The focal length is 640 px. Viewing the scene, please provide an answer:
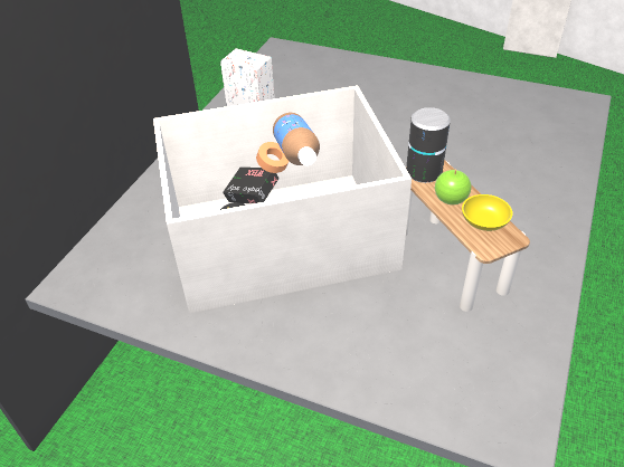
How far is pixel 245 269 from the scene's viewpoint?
1.095 m

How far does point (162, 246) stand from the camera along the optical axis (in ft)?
4.133

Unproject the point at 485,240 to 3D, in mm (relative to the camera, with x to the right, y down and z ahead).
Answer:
(285, 12, 1050)

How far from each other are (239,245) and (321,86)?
29.59 inches

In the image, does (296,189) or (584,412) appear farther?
(584,412)

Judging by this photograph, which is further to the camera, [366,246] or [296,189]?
[296,189]

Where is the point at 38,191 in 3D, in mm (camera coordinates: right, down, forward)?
(-675, -104, 1564)

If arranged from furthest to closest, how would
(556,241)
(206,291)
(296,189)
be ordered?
(296,189) > (556,241) > (206,291)

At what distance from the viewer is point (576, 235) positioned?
1254mm

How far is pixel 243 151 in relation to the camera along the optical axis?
128.3 centimetres

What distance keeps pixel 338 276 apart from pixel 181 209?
383 mm

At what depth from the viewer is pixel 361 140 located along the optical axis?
1.266 metres

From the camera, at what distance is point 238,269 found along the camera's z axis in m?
1.091

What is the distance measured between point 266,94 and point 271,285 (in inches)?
21.28

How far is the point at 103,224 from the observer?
131.1 cm

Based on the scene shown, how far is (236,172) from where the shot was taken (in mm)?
1267

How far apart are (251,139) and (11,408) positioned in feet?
3.344
